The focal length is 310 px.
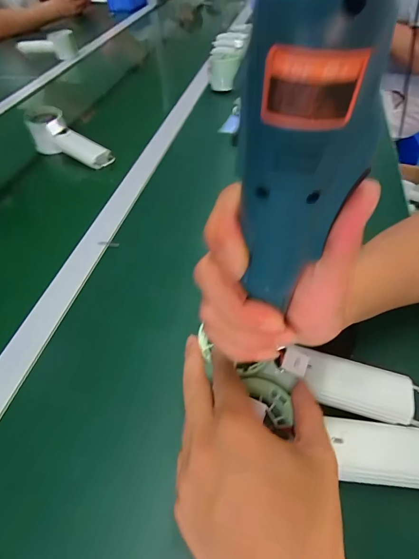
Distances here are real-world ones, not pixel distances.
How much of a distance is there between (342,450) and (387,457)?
0.032 metres

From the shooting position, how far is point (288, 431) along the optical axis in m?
0.219

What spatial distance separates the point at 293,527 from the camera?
0.497 ft

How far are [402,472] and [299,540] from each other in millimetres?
120

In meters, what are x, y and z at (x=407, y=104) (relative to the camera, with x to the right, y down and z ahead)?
(0.572, -0.503, 0.907)

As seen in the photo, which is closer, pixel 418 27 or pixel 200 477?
pixel 200 477

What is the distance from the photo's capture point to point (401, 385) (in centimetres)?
25.9

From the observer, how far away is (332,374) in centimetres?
25.3

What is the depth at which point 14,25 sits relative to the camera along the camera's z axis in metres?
1.151

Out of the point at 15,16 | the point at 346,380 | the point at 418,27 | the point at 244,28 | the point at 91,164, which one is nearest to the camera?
the point at 346,380

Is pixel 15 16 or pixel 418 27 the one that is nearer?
pixel 418 27

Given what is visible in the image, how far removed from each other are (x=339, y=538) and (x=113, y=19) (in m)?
1.703

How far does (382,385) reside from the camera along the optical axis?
0.845 ft

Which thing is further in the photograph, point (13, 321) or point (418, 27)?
point (13, 321)

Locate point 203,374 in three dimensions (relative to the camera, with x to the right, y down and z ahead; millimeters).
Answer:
(-5, 68, 225)

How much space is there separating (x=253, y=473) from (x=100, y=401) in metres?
0.415

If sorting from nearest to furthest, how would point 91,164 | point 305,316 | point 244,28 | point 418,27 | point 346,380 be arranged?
1. point 305,316
2. point 346,380
3. point 91,164
4. point 418,27
5. point 244,28

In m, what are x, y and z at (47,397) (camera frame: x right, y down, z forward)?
(-0.244, 0.177, 0.475)

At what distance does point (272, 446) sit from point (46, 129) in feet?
1.997

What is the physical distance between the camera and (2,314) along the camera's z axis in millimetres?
953

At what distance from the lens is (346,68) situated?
80mm

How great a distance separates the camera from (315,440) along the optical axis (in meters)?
0.191

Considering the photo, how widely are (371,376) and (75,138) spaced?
581mm
